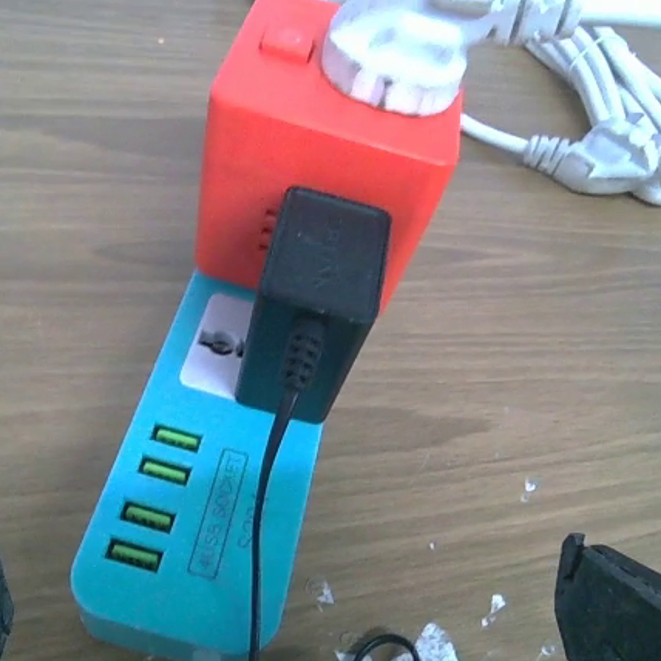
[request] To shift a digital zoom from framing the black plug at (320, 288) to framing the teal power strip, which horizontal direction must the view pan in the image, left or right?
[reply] left
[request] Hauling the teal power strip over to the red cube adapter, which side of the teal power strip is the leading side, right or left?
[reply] right
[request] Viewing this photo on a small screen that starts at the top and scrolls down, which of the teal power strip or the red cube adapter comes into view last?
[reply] the teal power strip
